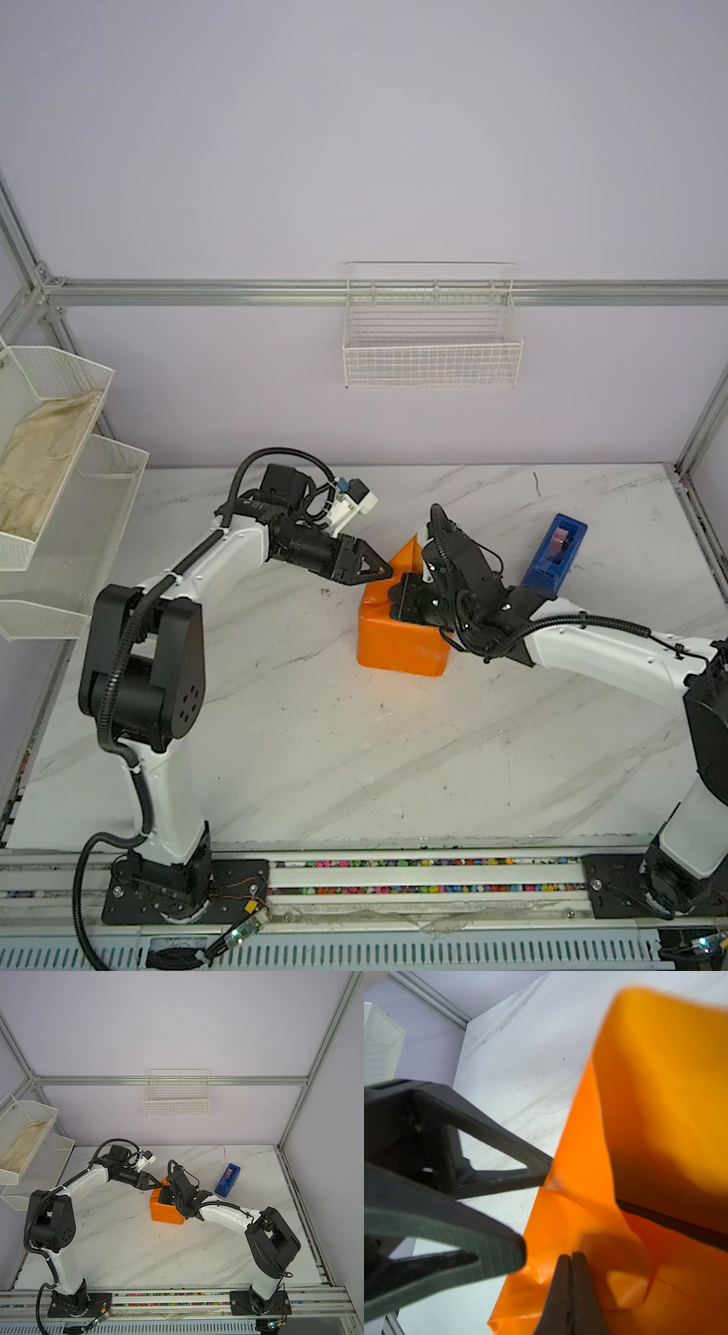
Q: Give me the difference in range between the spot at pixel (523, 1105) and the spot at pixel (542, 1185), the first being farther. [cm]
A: About 24.0cm.
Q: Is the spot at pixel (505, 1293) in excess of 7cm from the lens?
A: Yes.
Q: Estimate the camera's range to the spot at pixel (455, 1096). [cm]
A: About 12.1cm.
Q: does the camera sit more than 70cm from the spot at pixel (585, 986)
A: No.
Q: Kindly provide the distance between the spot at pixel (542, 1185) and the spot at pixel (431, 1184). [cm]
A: About 7.0cm.
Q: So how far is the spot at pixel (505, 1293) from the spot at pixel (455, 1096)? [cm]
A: About 10.5cm.
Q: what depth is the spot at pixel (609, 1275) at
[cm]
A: About 8.4cm.
